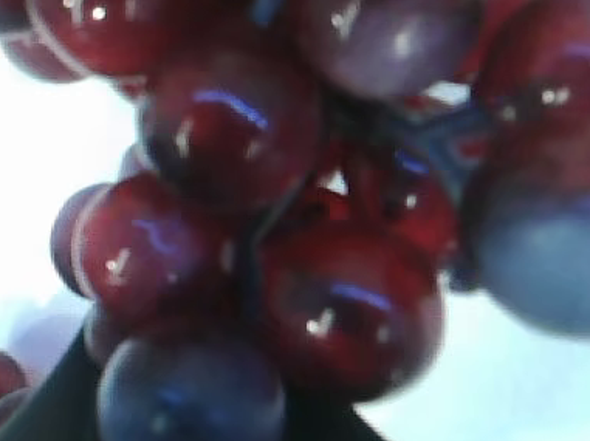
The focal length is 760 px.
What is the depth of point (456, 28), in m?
0.075
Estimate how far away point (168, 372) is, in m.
0.073
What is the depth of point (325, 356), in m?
0.079
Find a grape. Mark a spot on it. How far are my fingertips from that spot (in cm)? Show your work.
Where the fingertips would meet: pixel (177, 324), depth ≈ 12.1 cm
Grape: pixel (189, 404), depth ≈ 7.1 cm
Ahead = object depth − fingertip depth = 7.1 − 12.1 = -5.0 cm
Right of the fingertips ≈ 0.2 cm
Down from the fingertips ≈ -0.3 cm
Distance = √(ahead² + right² + down²) = √((-5.0)² + 0.2² + (-0.3)²) = 5.0 cm
